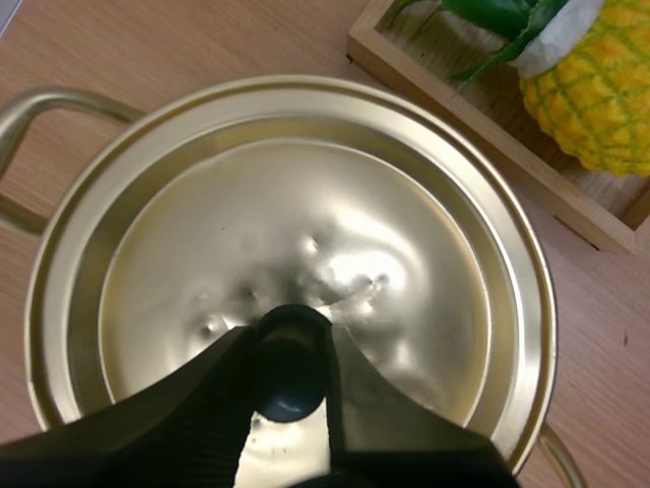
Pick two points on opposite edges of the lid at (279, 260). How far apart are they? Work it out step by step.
Physical span ~ 16.1 cm
Edges: (44, 239), (551, 286)
Span in pixels = sqrt((551 - 44)**2 + (286 - 239)**2) = 509 px
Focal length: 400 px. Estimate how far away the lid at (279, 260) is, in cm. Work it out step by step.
Depth = focal length * physical span / span in pixels = 400 * 16.1 / 509 = 12.7 cm
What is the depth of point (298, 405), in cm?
10.5
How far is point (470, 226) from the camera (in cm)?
13.0
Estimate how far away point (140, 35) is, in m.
0.194
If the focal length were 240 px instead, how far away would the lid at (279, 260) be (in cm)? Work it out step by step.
Depth = focal length * physical span / span in pixels = 240 * 16.1 / 509 = 7.6 cm
